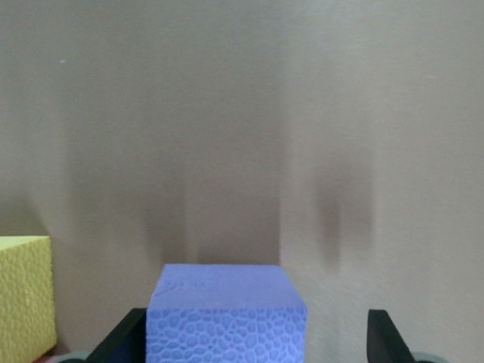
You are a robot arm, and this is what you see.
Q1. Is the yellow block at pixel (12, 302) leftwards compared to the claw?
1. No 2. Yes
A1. 2.

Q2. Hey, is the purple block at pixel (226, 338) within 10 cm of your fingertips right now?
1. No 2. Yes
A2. 2.

